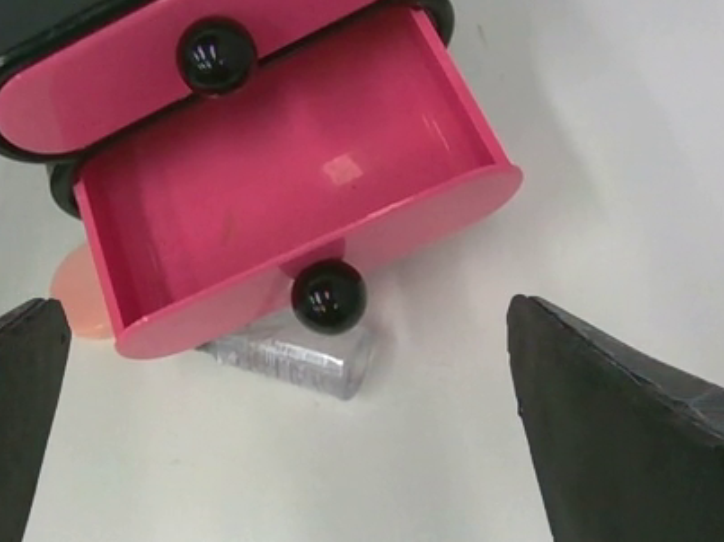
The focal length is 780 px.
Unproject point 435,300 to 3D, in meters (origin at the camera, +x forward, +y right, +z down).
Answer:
(0.390, 0.035, 0.014)

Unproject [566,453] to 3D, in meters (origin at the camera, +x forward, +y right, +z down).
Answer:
(0.123, 0.031, 0.027)

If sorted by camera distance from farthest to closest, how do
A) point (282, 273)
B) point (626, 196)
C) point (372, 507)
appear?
point (626, 196), point (372, 507), point (282, 273)

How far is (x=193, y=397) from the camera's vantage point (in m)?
0.396

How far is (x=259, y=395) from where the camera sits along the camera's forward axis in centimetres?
39.0

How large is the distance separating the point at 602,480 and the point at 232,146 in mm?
279

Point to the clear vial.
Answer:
[295,365]

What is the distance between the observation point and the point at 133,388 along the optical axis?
0.405 meters

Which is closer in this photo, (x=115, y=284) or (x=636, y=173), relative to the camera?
(x=115, y=284)

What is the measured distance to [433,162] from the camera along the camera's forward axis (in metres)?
0.335

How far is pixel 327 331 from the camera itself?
0.999 ft

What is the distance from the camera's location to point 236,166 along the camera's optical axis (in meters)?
0.356

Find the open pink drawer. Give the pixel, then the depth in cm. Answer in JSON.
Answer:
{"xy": [286, 176], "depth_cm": 35.0}

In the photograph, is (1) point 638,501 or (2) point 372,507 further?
(2) point 372,507

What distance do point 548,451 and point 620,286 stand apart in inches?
10.20

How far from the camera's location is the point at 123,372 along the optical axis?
0.410m

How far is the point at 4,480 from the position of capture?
11.6 centimetres

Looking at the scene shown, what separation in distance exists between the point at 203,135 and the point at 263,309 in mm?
91

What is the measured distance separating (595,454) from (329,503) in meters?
0.267
